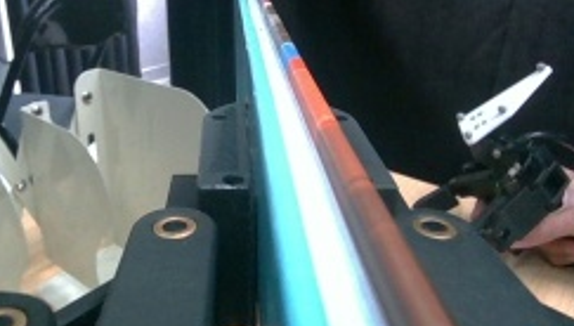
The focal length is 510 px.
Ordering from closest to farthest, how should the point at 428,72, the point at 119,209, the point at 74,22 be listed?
the point at 119,209 < the point at 74,22 < the point at 428,72

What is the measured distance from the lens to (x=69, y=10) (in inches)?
40.38

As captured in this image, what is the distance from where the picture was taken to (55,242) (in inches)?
15.83

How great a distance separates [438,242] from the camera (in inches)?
2.93

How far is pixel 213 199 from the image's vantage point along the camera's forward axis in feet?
0.28

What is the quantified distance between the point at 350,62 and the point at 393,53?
0.451 ft

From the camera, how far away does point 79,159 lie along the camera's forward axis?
338mm

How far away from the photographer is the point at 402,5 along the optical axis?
1.36 m

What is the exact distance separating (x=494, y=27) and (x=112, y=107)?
1.07 meters

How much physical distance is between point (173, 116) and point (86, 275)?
144 millimetres

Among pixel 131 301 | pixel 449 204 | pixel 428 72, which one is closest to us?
pixel 131 301

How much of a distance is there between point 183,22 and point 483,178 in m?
1.31

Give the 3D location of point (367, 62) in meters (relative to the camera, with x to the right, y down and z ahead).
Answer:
(0.223, -0.286, 1.477)

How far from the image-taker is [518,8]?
119.3 centimetres

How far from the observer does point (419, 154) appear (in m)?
1.46

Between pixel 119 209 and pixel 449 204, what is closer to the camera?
pixel 119 209

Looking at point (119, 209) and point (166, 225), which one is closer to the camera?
point (166, 225)

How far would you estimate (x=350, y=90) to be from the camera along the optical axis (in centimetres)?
153.7

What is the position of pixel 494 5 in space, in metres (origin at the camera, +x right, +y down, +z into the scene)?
(0.474, -0.364, 1.221)

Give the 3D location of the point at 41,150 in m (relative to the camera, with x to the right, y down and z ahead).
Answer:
(-0.184, -0.009, 0.366)

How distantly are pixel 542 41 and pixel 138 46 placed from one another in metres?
1.96

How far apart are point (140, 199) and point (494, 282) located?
39.3 cm

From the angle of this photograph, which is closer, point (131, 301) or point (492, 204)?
point (131, 301)
